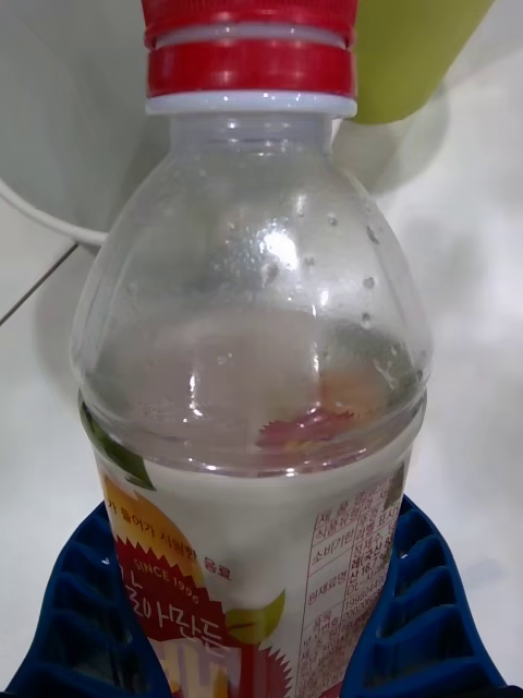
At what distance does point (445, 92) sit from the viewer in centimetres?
48.0

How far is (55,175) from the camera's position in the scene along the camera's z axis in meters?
0.301

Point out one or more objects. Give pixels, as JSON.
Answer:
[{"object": "plastic bottle", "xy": [256, 359]}]

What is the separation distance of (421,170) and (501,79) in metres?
0.154

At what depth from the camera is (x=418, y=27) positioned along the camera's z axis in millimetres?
342

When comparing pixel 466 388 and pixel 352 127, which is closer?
pixel 466 388

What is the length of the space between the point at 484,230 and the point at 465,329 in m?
0.112

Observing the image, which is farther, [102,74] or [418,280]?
[418,280]

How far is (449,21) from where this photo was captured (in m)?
0.344

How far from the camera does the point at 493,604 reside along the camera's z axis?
1.281 feet

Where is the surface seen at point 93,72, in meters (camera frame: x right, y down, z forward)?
(-0.119, -0.198, 0.301)

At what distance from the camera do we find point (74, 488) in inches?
15.71

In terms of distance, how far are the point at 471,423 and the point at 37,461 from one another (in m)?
0.419

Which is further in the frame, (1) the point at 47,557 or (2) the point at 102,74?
(1) the point at 47,557

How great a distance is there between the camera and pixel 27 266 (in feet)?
1.422

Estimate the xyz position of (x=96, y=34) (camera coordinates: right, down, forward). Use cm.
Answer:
(-10.9, -21.1, 28.2)

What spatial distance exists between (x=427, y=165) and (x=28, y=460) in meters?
0.508

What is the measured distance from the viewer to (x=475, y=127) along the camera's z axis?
0.473 meters
